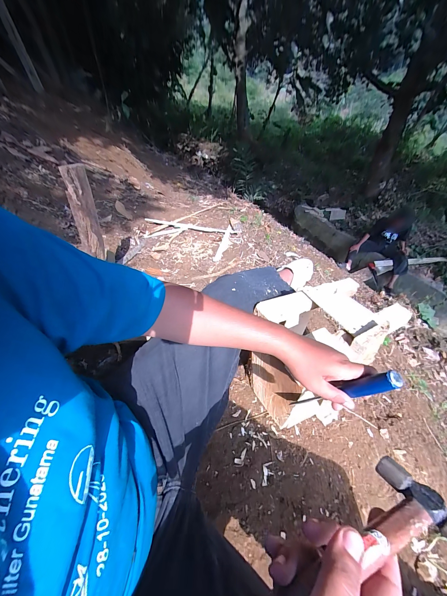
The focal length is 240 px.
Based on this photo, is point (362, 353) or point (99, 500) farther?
point (362, 353)

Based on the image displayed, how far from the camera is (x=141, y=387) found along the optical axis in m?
0.401

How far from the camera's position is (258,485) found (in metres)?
0.504

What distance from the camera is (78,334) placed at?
246 millimetres

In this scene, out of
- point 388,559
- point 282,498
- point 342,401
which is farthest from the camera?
point 282,498

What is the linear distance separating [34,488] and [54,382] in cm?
7.7

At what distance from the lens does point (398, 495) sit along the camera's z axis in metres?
0.544

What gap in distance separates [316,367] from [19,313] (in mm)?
353

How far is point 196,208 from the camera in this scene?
1.840 meters

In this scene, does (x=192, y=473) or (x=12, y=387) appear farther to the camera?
(x=192, y=473)

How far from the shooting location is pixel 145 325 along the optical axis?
1.070 ft

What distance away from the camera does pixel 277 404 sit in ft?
1.779

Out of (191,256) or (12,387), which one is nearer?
(12,387)

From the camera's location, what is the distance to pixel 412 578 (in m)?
0.448

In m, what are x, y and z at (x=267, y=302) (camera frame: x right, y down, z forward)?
(0.096, 0.010, 0.522)

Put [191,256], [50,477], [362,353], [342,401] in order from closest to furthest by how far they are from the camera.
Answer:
[50,477]
[342,401]
[362,353]
[191,256]

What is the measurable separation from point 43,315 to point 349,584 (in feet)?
0.929

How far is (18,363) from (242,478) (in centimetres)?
50.8

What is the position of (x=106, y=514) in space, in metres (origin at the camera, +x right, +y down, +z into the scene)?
(-0.109, 0.201, 0.221)

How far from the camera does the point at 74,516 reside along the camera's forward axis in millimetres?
195

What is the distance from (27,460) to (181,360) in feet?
0.822

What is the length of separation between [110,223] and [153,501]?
1.285m

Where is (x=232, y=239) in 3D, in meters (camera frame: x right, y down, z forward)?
(0.051, -0.315, 1.292)
